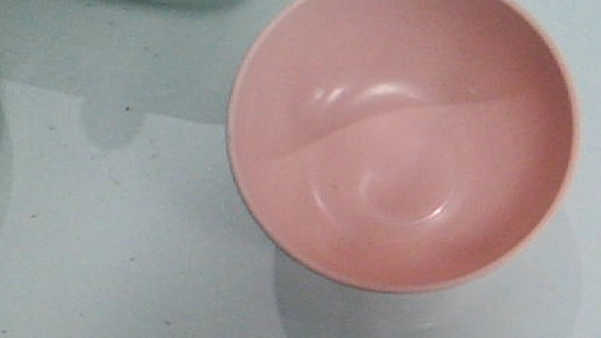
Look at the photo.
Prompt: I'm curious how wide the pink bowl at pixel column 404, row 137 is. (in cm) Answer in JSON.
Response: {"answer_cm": 13.5}

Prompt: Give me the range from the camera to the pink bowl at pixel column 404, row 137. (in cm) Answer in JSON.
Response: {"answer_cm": 31.7}

